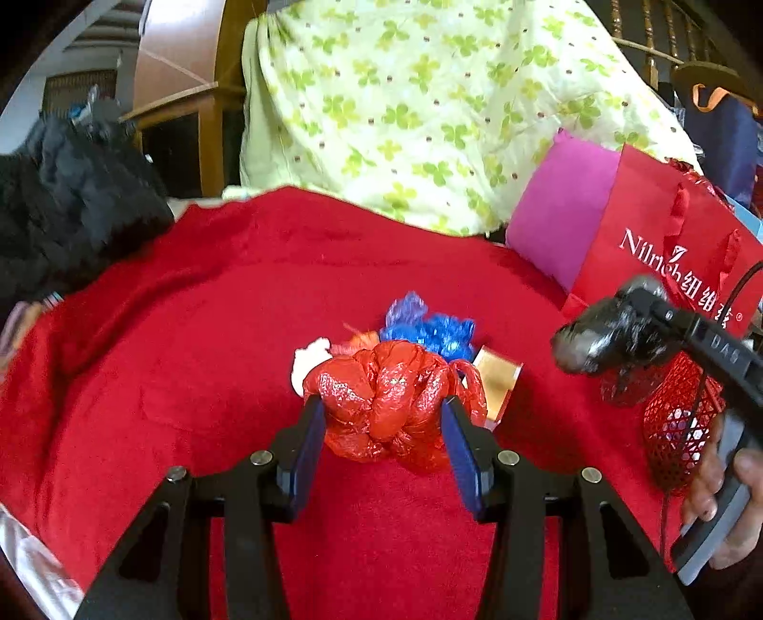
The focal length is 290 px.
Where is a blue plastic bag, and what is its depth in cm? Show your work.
Position in the image: (429, 328)
Edges: (387, 313), (471, 339)
Span in pixels = sqrt((471 - 387)^2 + (339 - 313)^2) = 88 px
Real span ≈ 9.8 cm
Depth = focal length * real span / span in pixels = 290 * 9.8 / 88 = 32.3 cm
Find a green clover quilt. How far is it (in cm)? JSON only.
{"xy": [429, 105], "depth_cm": 75.6}
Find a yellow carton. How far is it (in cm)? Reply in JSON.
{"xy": [496, 381], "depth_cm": 24.9}
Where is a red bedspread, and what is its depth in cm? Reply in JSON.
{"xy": [158, 381], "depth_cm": 27.3}
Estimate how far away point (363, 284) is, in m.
0.478
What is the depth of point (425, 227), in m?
0.810
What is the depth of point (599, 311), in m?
0.161
